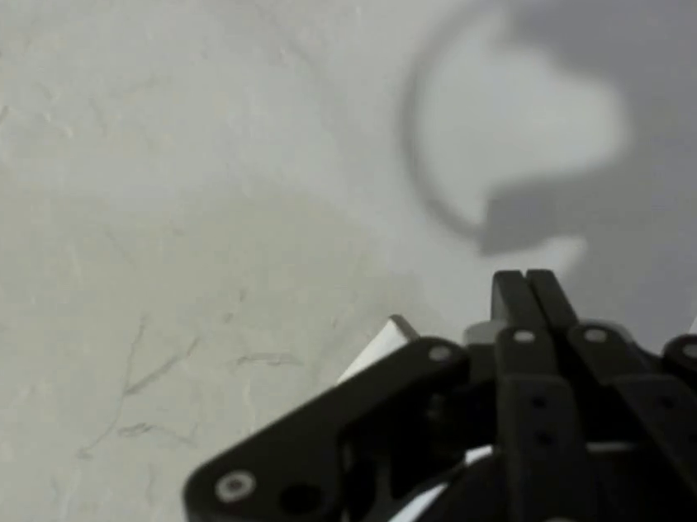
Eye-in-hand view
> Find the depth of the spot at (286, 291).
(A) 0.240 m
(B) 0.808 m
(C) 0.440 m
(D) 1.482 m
(A) 0.240 m
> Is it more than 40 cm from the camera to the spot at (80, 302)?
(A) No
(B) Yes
(A) No
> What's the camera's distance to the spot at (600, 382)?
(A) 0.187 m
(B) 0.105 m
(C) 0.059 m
(B) 0.105 m
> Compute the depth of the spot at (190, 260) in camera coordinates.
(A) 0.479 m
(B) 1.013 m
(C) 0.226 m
(C) 0.226 m
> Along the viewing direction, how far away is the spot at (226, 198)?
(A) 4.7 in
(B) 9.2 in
(B) 9.2 in
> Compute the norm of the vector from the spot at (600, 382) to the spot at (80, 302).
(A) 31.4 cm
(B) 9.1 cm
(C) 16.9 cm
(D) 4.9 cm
(C) 16.9 cm
